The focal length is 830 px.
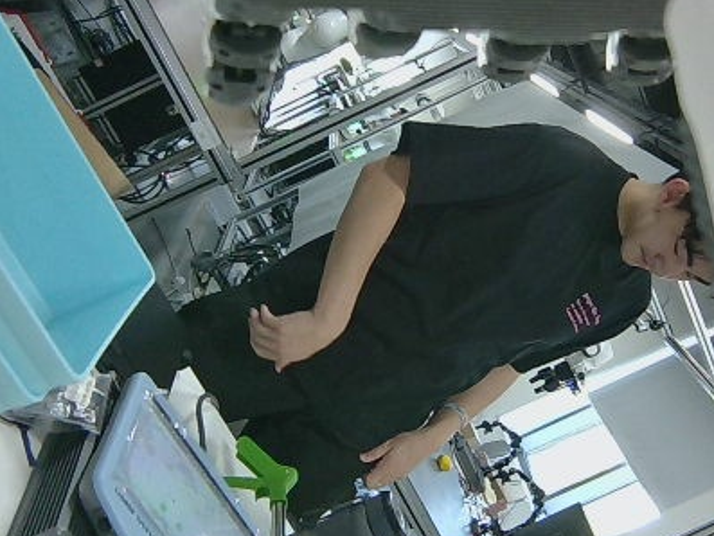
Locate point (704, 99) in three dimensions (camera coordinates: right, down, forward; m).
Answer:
(0.036, -0.018, 0.083)

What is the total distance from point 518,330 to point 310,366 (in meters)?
0.34

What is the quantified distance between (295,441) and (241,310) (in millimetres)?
233

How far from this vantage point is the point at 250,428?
1368 millimetres

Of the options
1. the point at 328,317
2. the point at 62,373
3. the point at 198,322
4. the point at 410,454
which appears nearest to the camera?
the point at 62,373

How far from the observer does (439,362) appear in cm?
133.9

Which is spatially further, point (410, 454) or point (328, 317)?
point (410, 454)

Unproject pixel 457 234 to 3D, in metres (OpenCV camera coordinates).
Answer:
(0.158, -0.052, 1.291)

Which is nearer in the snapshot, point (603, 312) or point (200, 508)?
point (200, 508)

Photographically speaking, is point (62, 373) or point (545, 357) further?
point (545, 357)

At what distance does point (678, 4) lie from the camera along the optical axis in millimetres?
76

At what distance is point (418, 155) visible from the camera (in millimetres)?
1227

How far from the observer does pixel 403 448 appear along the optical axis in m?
1.42

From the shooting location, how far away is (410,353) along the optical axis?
132.3cm

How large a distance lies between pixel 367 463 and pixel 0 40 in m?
0.96

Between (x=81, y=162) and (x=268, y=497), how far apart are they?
0.52 metres

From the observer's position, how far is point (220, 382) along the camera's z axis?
129.1 cm

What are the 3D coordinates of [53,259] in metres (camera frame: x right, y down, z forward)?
(-0.243, -0.007, 0.693)

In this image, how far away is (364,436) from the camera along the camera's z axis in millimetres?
1363

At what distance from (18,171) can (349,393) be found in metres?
0.76

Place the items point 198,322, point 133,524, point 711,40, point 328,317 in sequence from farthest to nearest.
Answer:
point 198,322 > point 328,317 > point 133,524 > point 711,40

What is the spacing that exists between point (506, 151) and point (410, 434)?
503 mm

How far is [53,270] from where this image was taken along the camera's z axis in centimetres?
69.6
